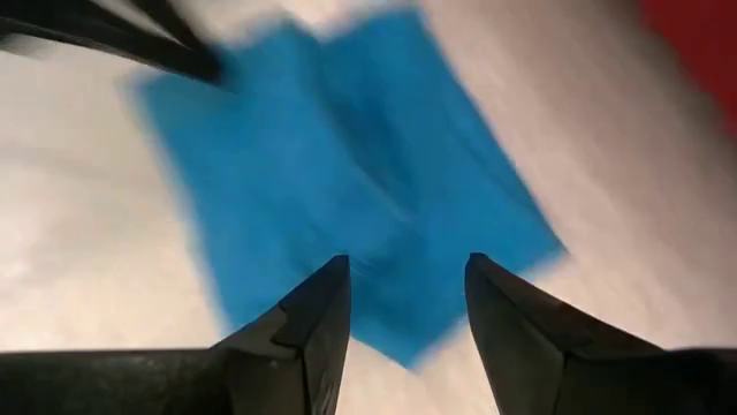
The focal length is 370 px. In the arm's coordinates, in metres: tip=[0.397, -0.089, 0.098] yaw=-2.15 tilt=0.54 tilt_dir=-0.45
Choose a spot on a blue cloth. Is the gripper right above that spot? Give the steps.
Blue cloth: at (339, 159)
Going straight down, the gripper lands at: (402, 274)
Error right in the picture ≈ -0.032 m
Error up in the picture ≈ 0.060 m
Picture right, in the arm's axes = (cos(yaw), sin(yaw)) = (cos(-2.15), sin(-2.15)) = (-0.547, -0.837)
Picture up, in the arm's axes = (-sin(yaw), cos(yaw)) = (0.837, -0.547)
Move = error right × picture right + error up × picture up = -0.032 × (-0.547, -0.837) + 0.060 × (0.837, -0.547) = (0.068, -0.006) m
New position = tip + move = (0.397, -0.089) + (0.068, -0.006) = (0.465, -0.095) m
Length of the move = √(0.068² + (-0.006)²) = 0.068 m
Lined up (within 0.02 m)? 0.068 ≥ 0.02, so no
